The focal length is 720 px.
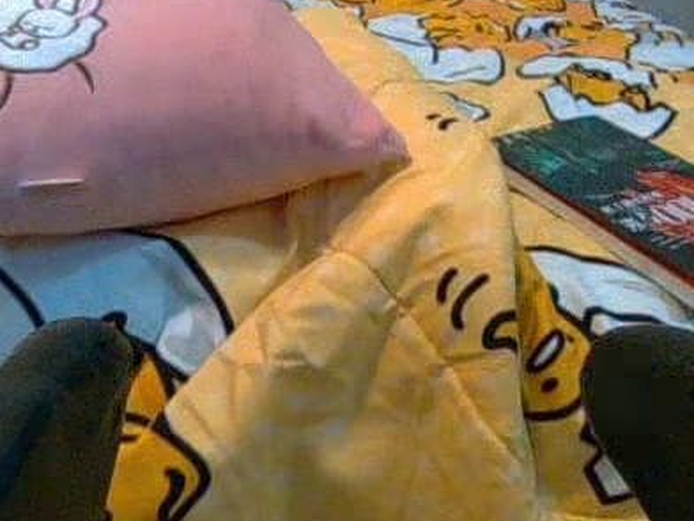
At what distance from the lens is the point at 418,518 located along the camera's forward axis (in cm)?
38.6

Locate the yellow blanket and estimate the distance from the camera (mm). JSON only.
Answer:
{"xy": [330, 452], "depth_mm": 386}

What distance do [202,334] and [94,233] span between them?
0.084 metres

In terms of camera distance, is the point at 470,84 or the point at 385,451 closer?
the point at 385,451

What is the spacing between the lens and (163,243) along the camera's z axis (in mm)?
401

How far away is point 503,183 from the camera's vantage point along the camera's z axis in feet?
1.327

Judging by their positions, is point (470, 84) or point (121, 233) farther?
point (470, 84)

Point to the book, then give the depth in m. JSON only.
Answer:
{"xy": [655, 206], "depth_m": 0.508}

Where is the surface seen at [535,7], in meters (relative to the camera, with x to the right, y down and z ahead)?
(0.266, -0.358, 1.053)

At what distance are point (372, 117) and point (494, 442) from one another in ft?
0.616

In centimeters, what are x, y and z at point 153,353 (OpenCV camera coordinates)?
(-10.6, 5.1, 38.5)

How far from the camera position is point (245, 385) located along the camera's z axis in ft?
1.177

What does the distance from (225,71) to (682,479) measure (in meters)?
0.329

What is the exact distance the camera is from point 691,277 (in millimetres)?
441

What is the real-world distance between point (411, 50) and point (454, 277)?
0.516 m

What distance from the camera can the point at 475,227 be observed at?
0.373 metres

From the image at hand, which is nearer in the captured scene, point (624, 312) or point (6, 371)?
point (6, 371)

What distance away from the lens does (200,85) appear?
0.366m

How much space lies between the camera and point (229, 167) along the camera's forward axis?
38.1cm
